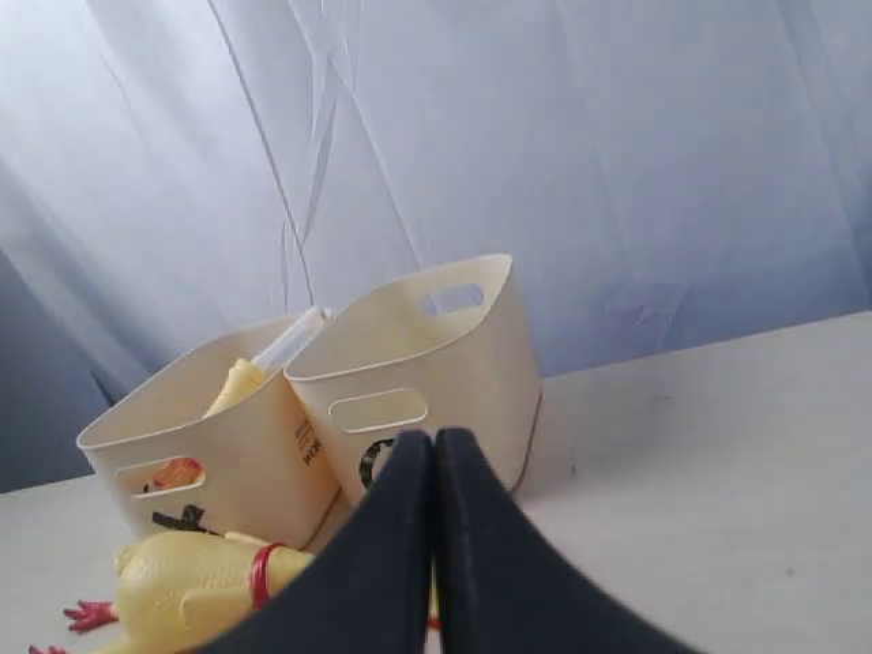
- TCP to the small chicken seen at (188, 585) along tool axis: 26.8 centimetres
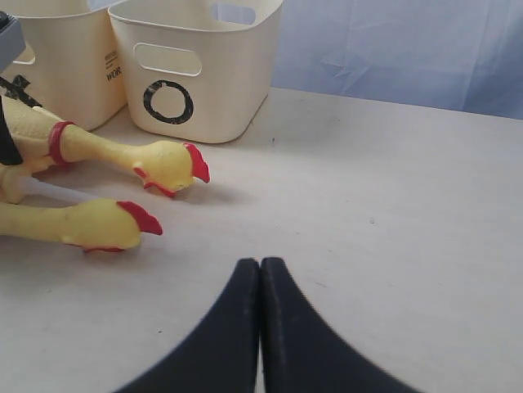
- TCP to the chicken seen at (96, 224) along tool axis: 18.4 centimetres
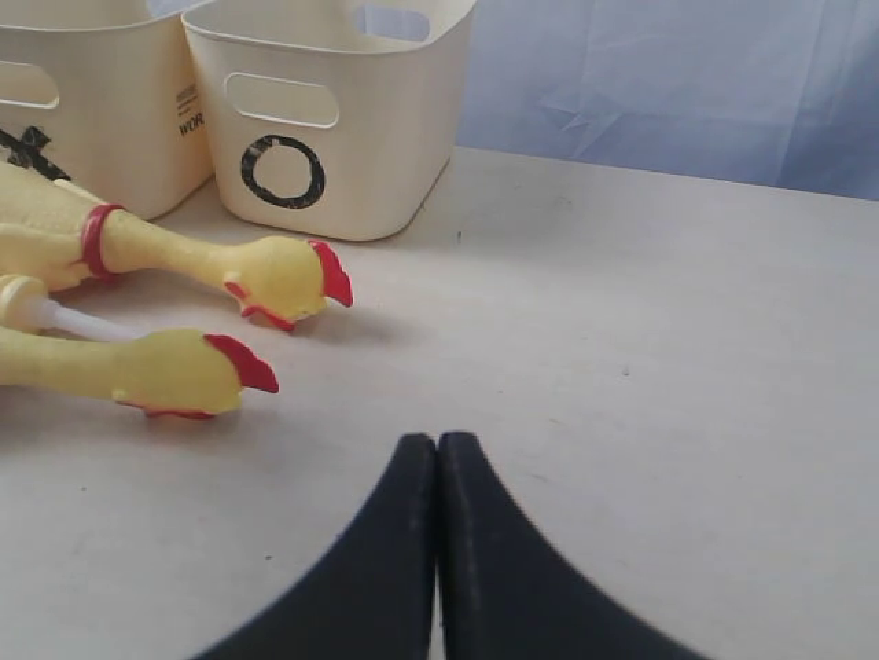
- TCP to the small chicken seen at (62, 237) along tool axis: 30.2 centimetres
